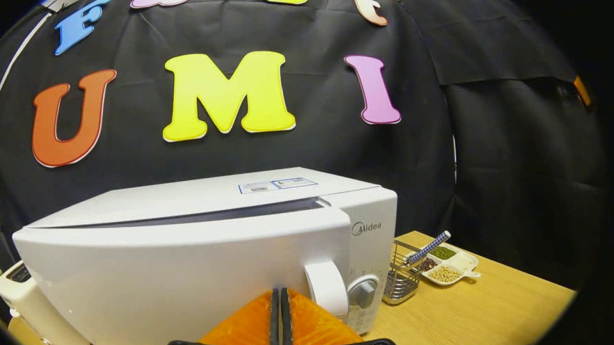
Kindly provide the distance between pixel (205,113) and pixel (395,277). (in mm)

About 582 millimeters.

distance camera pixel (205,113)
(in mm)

About 510 millimeters.

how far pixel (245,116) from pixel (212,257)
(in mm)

About 504 millimeters.

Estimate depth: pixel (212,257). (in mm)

About 112 millimeters.

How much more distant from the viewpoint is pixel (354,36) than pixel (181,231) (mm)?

About 570 millimeters.

